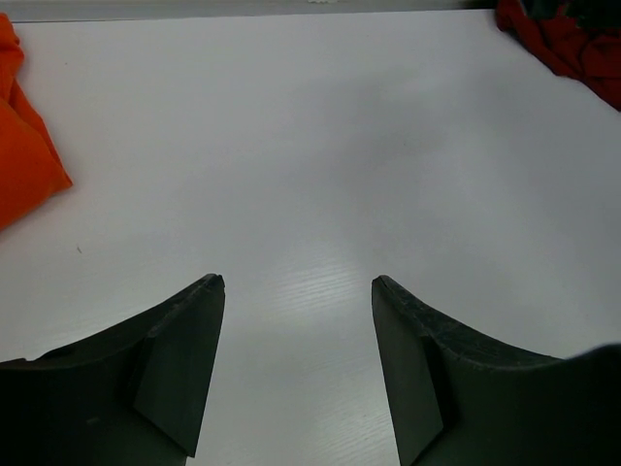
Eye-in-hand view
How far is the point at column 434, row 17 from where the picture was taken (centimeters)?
53
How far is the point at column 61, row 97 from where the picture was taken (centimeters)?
37
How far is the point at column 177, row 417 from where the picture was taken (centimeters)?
10
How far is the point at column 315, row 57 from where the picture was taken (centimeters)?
46
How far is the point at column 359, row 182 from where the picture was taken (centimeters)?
43
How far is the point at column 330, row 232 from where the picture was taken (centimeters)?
41
